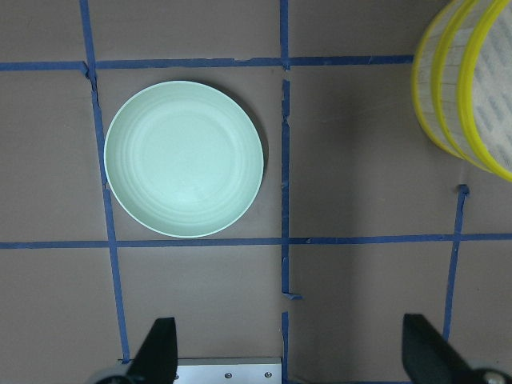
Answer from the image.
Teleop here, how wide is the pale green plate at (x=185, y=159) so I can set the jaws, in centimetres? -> Approximately 20.0 cm.
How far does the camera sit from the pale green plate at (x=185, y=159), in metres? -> Looks like 0.488 m.
